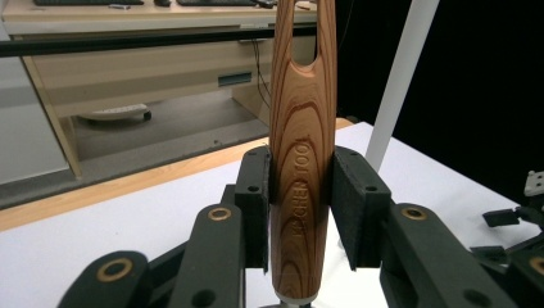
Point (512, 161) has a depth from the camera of 0.961m.
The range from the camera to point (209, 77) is 1.488m.
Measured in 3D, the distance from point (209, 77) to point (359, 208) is 1.517m.
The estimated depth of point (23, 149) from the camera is 1.195m.
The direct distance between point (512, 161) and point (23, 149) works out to 1.926m.
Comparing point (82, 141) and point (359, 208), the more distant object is point (82, 141).
